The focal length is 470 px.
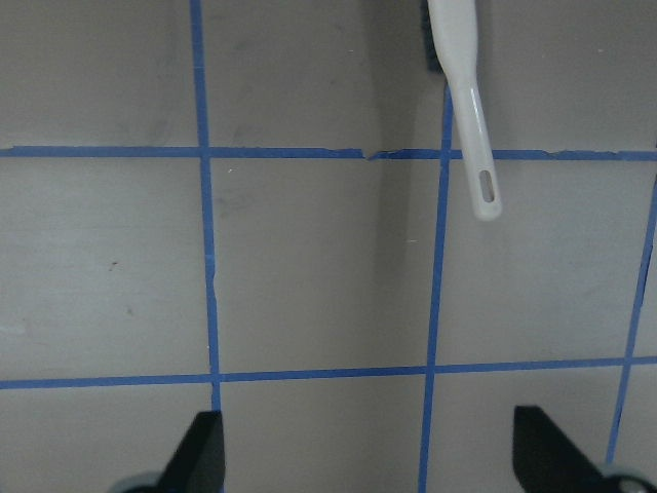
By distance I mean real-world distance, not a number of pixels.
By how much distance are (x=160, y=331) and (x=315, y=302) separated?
0.539 ft

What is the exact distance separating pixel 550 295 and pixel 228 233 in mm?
361

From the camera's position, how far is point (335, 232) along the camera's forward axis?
48.9 centimetres

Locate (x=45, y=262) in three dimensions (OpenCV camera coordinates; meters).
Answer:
(-0.285, 0.019, 0.466)

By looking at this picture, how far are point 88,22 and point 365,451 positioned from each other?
52.8cm

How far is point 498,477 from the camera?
589 millimetres

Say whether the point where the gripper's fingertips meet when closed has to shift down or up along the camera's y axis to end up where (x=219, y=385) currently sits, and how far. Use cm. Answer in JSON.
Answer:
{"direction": "down", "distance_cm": 9.5}

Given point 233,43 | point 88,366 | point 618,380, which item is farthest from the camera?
point 618,380

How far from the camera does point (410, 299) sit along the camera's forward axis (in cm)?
51.7

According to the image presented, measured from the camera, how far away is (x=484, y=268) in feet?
1.70

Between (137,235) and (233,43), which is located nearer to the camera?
(233,43)

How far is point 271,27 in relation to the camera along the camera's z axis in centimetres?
43.5

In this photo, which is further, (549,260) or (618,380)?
(618,380)

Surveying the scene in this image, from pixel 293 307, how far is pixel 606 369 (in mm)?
384

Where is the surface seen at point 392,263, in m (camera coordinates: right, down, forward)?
(0.061, 0.021, 0.504)

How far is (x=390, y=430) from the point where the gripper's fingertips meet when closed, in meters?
0.43

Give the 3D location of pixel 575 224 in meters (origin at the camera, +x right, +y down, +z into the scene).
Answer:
(0.262, -0.021, 0.515)

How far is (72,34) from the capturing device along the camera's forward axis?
1.374 ft

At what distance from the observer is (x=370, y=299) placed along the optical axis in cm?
51.2

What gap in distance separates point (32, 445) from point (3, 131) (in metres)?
0.33

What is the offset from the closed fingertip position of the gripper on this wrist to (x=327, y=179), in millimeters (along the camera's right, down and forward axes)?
(-18, -124, 315)

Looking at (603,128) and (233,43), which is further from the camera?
(603,128)

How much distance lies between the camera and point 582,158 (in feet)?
1.63

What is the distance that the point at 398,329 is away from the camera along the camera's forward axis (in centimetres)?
52.4

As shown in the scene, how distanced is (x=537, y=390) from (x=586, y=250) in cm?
17.6

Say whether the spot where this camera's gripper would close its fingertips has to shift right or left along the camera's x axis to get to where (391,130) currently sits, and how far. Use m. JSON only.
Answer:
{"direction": "right", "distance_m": 0.045}

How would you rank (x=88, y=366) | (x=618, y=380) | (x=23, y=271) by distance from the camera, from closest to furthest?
(x=23, y=271), (x=88, y=366), (x=618, y=380)
